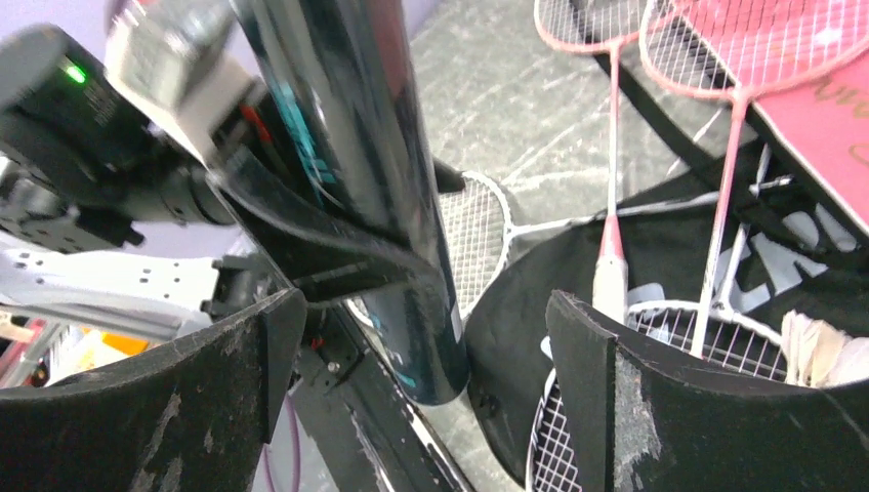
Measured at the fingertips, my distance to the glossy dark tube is 10cm.
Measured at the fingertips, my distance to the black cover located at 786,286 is 31cm.
